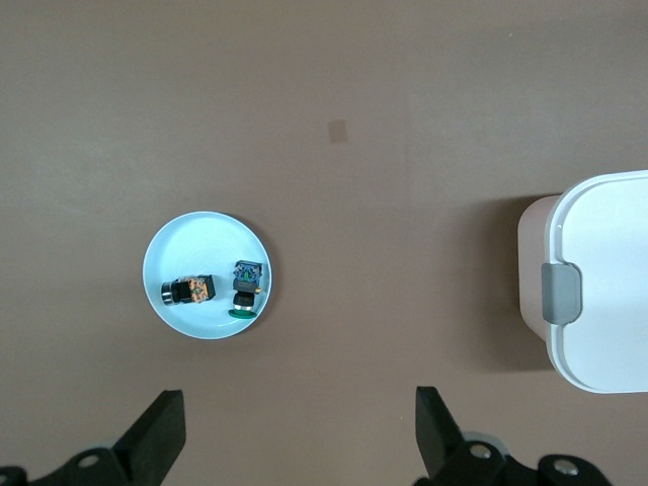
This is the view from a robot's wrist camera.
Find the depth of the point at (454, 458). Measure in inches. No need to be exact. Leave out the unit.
4

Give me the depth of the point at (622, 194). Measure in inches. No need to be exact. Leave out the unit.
15

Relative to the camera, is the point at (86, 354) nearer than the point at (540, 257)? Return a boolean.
False

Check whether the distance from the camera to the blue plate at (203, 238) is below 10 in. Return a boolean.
False

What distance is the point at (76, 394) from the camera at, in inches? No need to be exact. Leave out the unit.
24

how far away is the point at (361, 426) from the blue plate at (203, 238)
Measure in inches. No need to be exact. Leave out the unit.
15

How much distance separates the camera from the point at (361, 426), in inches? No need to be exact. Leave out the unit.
23

